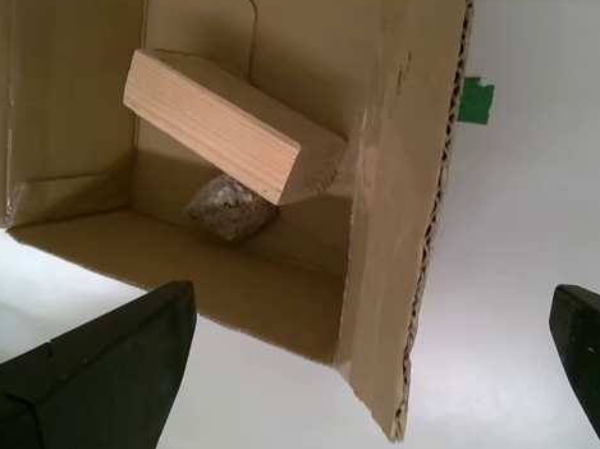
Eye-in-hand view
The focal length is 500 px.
Camera-to-point [411, 101] range? I need it in centimetres. No need to be exact.
14 cm

What distance is point [532, 424] from the camera at? I need it in centimetres. No need to be exact.
29 cm

Please compute the straight-line distance between point [221, 137] and point [320, 183]. I need it in centimetres. No need to be exact.
7 cm

Which object has the greater depth, point [45, 241] or point [558, 279]?
point [45, 241]

Depth estimate for point [221, 137], please. I need it in centimetres. No need to be exact.
27 cm

Would you say point [320, 183] is behind point [413, 124], depth-wise, from the camera's view?
yes

Straight-line distance, point [413, 124] to point [558, 279]? I need it in centimetres. No need to be exact.
18 cm

